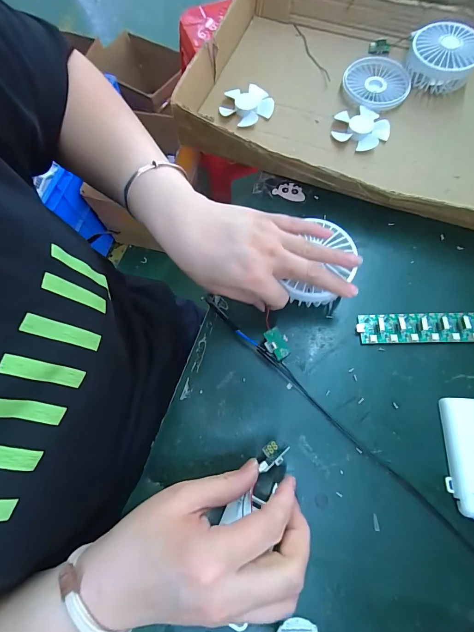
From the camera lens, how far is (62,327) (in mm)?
206

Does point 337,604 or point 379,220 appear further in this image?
point 379,220

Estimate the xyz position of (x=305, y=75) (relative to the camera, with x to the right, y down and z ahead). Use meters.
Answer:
(0.098, -0.343, 0.447)

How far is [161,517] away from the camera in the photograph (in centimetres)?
21.4

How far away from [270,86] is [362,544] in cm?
53.7

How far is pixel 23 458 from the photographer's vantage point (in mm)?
197

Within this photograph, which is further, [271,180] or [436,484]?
[271,180]

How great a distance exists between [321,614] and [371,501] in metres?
0.09

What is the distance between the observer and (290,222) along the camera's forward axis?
0.28 m

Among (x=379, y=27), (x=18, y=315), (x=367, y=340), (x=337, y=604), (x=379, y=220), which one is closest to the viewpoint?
(x=18, y=315)

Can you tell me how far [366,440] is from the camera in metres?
0.30

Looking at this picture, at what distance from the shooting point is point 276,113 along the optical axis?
0.43 meters

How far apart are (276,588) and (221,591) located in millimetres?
34

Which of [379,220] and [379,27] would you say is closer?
[379,220]

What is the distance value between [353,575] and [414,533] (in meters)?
0.06

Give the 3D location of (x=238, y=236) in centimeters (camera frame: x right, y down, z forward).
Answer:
(0.2, -6.7, 26.9)

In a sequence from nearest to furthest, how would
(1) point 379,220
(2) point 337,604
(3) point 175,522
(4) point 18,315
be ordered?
(4) point 18,315
(3) point 175,522
(2) point 337,604
(1) point 379,220

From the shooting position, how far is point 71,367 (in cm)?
21.3

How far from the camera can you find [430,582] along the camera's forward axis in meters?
0.26

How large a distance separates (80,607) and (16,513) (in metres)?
0.07

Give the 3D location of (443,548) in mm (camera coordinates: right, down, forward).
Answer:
(167, 186, 266)

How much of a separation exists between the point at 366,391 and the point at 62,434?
25.6 cm

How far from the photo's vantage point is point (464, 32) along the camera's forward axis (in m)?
0.40
